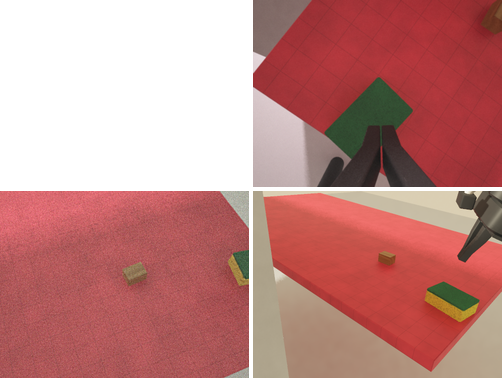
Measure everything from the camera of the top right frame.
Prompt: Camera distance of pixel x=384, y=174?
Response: 22.4 cm

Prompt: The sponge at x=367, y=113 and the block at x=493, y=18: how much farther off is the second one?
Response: 3.6 cm

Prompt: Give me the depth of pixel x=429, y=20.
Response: 23.9 cm

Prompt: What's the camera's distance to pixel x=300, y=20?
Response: 22.0 cm

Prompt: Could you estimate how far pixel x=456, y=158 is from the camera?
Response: 23.6 cm

